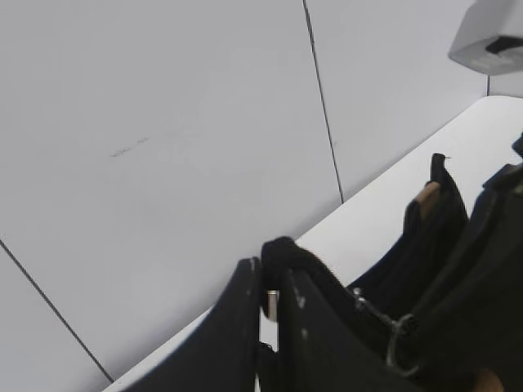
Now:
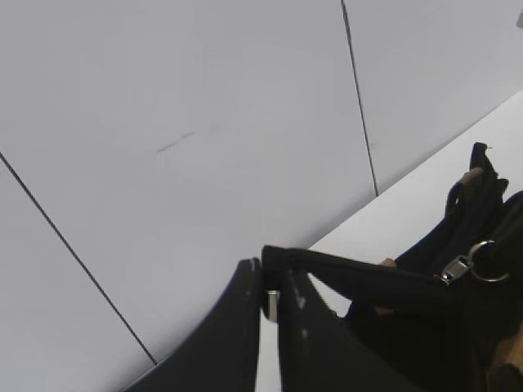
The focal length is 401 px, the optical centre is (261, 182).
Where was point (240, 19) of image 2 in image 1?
[200, 19]
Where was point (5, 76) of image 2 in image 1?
out of view
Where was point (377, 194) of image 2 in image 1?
[342, 201]
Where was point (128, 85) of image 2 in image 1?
[78, 86]
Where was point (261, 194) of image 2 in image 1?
[225, 202]
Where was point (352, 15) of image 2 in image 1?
[315, 20]
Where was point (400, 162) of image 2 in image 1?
[365, 168]
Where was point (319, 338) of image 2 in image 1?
on the gripper
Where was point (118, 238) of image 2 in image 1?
[67, 250]
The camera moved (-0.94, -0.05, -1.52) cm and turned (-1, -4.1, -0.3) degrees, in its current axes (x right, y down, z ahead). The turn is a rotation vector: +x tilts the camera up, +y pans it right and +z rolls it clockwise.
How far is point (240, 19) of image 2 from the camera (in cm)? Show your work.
Match in image 1: (200, 19)
Lens distortion: small
Without the rotation = (200, 19) rotated by (1, 4.1, 0.3) degrees = (230, 12)
Disparity in x = 230 - 240 = -10 px
Pixels from centre = 230 - 261 = -31 px
Depth = (focal length × move right - pixels from centre × move ahead) / disparity = (401 × (-0.94) - (-31) × (-1.52)) / (-10) = (-376.94 - 47.12) / (-10) = -424.06 / (-10) = 42.4 cm
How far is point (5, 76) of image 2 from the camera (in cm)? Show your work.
Match in image 1: out of view, so can't triangulate
Depth by eye ≈ 32.8 cm
